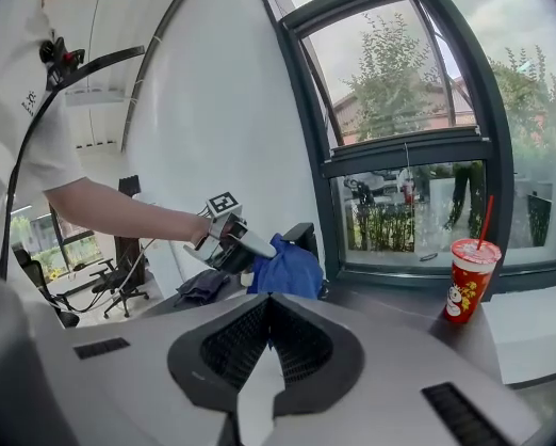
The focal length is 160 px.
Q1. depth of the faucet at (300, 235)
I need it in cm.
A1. 34.8 cm

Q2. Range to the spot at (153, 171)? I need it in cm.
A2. 137.8 cm

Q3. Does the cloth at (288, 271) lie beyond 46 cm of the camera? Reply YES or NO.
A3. NO

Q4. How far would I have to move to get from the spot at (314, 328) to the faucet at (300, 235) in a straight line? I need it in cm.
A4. 28.2 cm

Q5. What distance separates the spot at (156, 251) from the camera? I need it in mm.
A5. 1459 mm

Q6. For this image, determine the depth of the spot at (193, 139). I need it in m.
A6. 0.813 m

